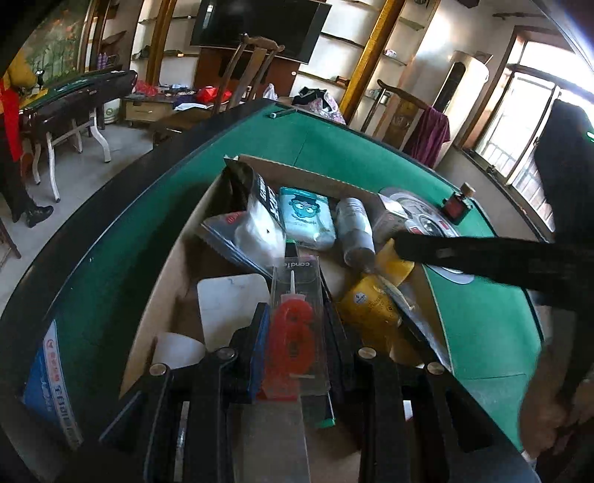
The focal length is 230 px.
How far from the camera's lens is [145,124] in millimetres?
1721

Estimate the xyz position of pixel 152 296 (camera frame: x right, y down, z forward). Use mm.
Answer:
(-78, 25, 104)

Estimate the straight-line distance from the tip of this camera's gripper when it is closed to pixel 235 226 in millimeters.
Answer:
64

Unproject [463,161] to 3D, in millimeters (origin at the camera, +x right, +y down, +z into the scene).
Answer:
(1470, -784, 1503)

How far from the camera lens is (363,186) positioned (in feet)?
1.185

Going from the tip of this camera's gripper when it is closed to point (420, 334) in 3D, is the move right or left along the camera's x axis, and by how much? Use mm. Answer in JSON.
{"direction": "right", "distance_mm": 80}

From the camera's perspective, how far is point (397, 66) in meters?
1.435

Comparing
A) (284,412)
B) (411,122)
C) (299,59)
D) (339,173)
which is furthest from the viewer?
(299,59)

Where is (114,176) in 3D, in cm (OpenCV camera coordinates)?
(-21.6, -8.7, 19.7)

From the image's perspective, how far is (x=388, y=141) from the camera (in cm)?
118.5

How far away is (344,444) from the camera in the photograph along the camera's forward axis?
10.4cm

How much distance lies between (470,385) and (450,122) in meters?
2.101

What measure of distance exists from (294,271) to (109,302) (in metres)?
0.137

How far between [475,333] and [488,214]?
1.523 meters

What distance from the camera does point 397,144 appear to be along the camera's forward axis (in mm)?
1172

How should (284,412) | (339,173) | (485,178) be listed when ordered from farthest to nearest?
(485,178) → (339,173) → (284,412)

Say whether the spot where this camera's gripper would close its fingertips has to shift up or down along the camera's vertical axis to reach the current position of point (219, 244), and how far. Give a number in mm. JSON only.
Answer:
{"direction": "up", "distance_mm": 38}

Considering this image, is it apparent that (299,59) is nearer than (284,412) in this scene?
No

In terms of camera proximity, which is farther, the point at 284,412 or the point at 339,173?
the point at 339,173

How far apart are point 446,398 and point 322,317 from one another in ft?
0.231

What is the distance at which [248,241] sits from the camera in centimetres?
14.7

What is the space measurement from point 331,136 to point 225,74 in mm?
599

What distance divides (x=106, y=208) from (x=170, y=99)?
224.8 centimetres

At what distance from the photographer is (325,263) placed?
0.205 metres

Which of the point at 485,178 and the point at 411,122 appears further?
the point at 485,178

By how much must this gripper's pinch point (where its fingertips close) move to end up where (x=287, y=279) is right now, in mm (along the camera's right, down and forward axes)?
(-5, -18, 1)

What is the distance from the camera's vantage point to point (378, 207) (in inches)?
9.30
